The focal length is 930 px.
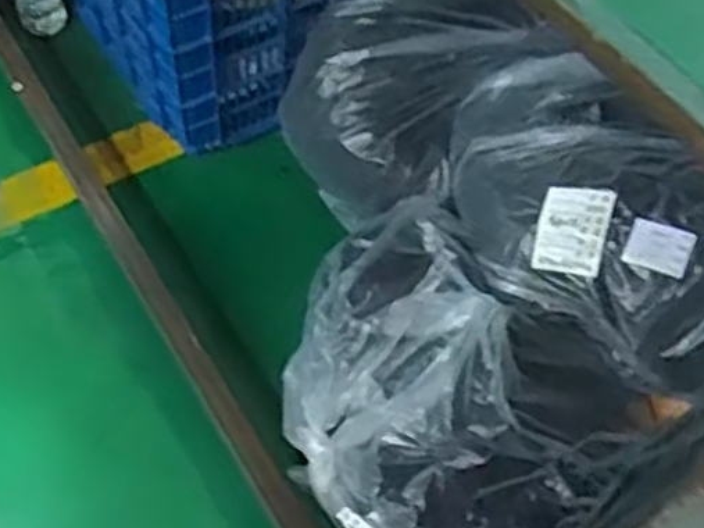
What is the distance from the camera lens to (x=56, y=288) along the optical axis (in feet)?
3.719

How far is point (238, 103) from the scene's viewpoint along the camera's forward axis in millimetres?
1198

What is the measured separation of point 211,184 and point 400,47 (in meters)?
0.320

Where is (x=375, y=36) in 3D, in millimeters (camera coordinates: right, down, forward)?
(25, -264, 1108)

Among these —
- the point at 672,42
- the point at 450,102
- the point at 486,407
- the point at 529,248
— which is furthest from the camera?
the point at 450,102

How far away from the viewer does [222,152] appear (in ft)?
4.076

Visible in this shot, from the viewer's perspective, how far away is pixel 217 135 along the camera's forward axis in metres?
1.216

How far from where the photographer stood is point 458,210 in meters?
1.018

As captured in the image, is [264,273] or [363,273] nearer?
[363,273]

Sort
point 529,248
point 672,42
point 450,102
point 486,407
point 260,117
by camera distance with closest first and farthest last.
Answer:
point 672,42 → point 486,407 → point 529,248 → point 450,102 → point 260,117

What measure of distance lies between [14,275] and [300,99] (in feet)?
1.372

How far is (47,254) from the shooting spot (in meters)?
1.142

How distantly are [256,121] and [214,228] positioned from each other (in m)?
0.152

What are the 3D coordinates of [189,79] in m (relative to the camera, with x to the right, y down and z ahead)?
(-0.198, -0.220, 1.122)

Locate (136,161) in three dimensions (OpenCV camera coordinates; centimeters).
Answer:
(-28.8, -13.5, 122.8)

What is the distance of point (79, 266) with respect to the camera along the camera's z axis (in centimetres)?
112.8

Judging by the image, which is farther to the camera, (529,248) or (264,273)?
(264,273)

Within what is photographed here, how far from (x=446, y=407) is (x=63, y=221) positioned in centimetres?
59.3

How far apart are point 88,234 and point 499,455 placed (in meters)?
0.604

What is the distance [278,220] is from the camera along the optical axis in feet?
4.094

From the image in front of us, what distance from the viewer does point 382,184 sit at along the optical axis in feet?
3.490

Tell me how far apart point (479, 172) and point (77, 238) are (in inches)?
19.60

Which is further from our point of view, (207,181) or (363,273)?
(207,181)
